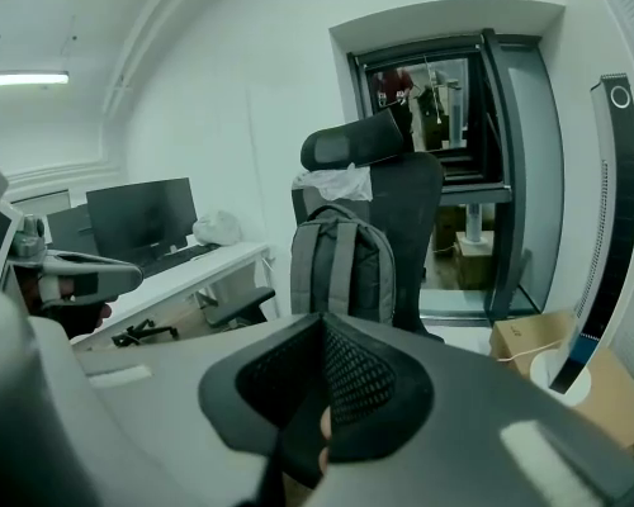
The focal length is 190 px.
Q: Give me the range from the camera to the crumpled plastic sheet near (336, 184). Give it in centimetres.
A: approx. 57.8 cm
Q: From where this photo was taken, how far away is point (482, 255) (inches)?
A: approx. 46.5 in
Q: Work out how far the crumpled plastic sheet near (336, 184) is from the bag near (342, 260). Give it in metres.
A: approx. 0.284 m
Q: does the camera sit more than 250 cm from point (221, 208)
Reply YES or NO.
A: NO
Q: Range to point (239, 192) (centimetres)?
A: approx. 111.1 cm
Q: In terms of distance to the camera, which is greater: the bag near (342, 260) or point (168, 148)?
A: point (168, 148)
